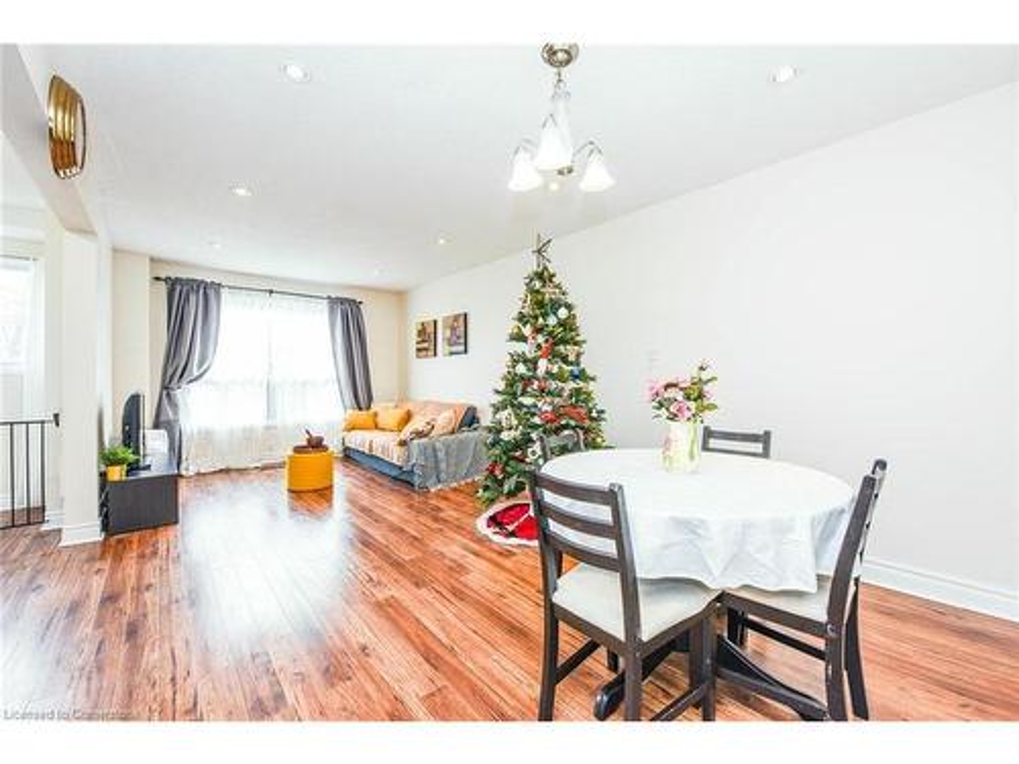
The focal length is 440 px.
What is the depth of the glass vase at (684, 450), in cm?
182.0
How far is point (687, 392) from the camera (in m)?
1.864
